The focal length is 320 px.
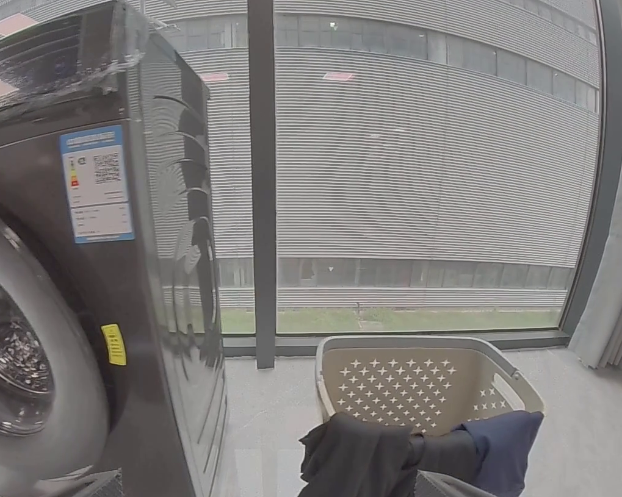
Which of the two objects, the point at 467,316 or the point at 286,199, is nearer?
the point at 286,199

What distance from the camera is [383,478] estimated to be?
0.355 m

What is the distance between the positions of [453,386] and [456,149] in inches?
33.22

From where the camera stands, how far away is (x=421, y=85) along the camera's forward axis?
1058 mm

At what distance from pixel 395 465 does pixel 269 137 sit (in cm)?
82.5

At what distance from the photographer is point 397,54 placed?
1.023 meters

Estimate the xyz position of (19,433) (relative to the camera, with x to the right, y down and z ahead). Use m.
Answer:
(-0.455, 0.271, 0.311)

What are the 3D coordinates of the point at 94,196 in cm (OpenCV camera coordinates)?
(-20.3, -5.9, 26.6)

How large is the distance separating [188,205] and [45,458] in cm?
46.3

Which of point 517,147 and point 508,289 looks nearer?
point 517,147

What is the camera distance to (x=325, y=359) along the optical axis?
596 mm

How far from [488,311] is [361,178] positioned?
0.811 meters

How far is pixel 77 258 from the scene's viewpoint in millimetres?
277

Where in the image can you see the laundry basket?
[406,341]

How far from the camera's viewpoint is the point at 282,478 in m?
0.615

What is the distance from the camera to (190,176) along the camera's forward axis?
47.3 centimetres

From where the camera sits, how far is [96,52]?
0.230m

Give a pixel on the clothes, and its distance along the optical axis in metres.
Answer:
(363, 489), 0.348 metres

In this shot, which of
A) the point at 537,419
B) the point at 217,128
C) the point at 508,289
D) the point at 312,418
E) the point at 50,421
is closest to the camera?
the point at 50,421
